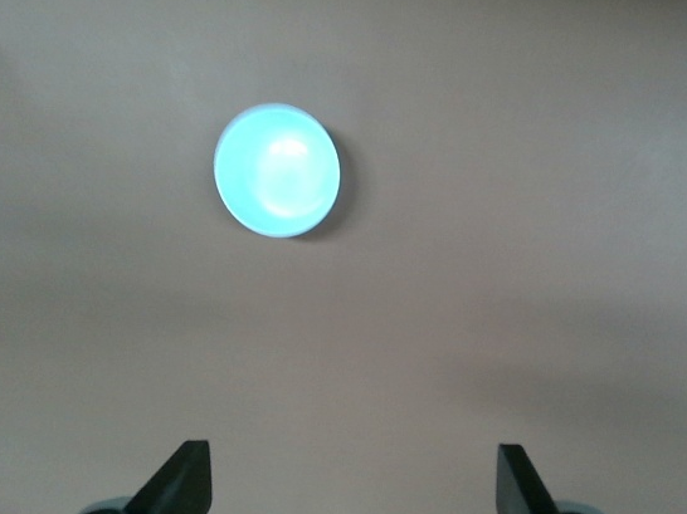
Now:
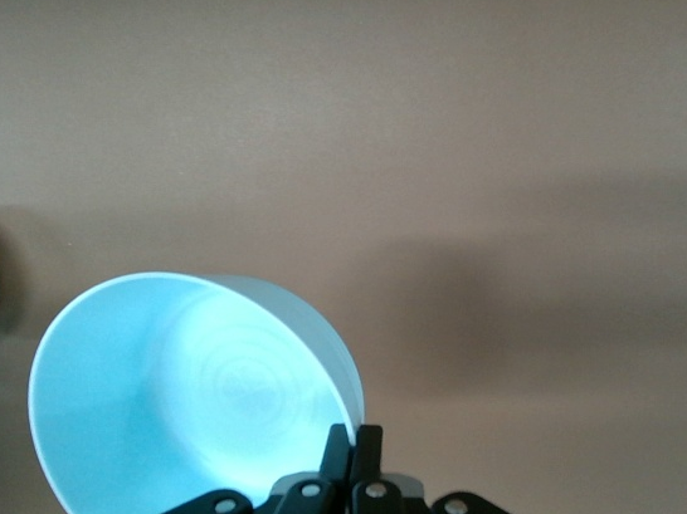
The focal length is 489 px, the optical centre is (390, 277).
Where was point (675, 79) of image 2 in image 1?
[476, 64]
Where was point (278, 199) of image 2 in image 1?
[199, 81]
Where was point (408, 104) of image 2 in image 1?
[305, 36]
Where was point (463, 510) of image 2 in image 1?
on the gripper
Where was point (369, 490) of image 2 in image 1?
on the gripper
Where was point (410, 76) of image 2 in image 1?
[311, 17]
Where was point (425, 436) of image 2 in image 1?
[270, 285]
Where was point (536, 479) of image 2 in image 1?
[344, 332]
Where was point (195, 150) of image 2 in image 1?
[145, 30]
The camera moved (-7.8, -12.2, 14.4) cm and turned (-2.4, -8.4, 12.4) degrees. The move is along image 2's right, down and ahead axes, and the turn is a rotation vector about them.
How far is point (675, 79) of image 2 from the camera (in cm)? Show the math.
In image 1: (476, 64)
Lens distortion: small
With the camera's turn undone = (476, 64) rotated by (2.4, 8.4, -12.4) degrees = (501, 10)
Shift in x = 501 - 675 = -174 px
Pixels from centre = 501 - 390 = 111 px
Depth = (focal length * move right - pixels from centre * move ahead) / shift = (489 * (-7.8) - 111 * 14.4) / (-174) = (-3814.2 - 1598.4) / (-174) = -5412.6 / (-174) = 31.1 cm
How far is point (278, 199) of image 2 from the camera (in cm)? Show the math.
In image 1: (199, 81)
Lens distortion: small
With the camera's turn undone = (199, 81) rotated by (2.4, 8.4, -12.4) degrees = (237, 104)
Shift in y = 104 - 199 = -95 px
Pixels from centre = 104 - 277 = -173 px
Depth = (focal length * move down - pixels from centre * move ahead) / shift = (489 * (-12.2) - (-173) * 14.4) / (-95) = (-5965.8 - (-2491.2)) / (-95) = -3474.6 / (-95) = 36.6 cm
